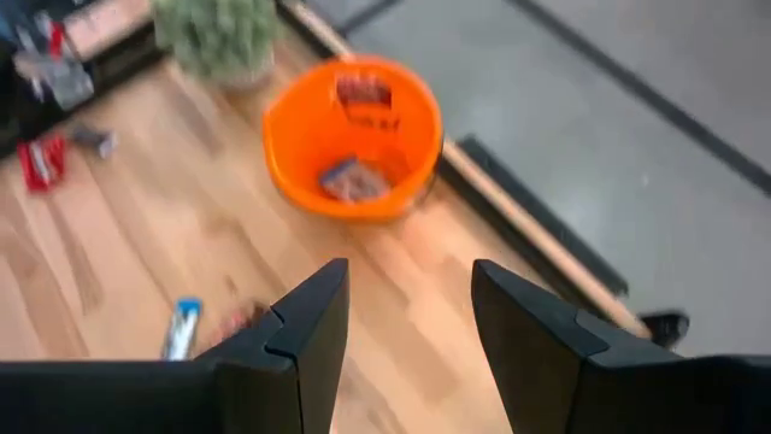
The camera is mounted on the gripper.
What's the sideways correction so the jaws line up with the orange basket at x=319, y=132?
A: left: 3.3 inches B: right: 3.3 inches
A
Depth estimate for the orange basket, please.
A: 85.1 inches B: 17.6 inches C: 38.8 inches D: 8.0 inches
B
